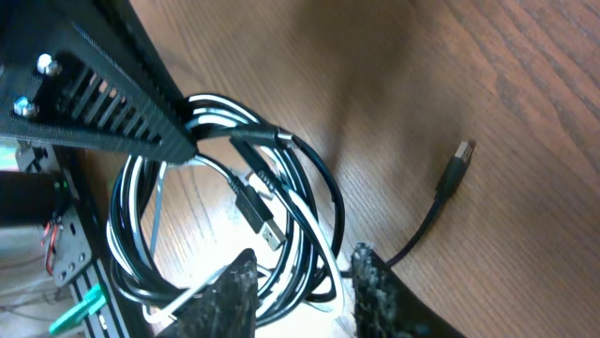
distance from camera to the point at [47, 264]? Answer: 13.2 in.
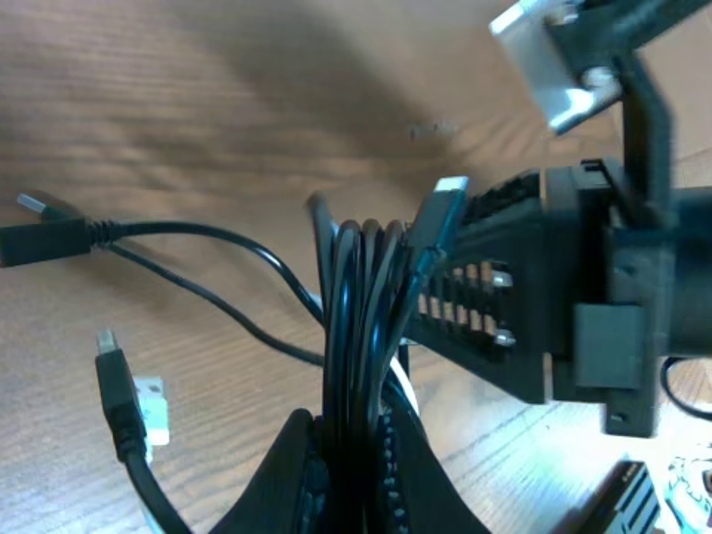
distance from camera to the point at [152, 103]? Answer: 12.2 in.
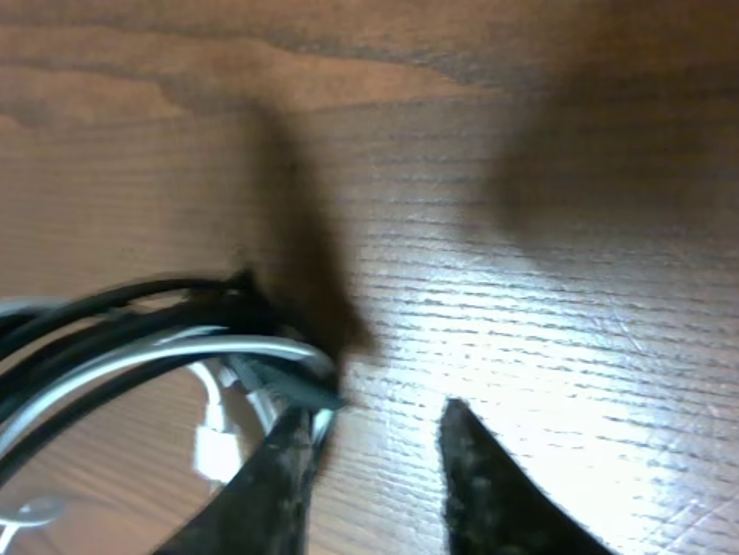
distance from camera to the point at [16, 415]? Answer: 5.2 in.
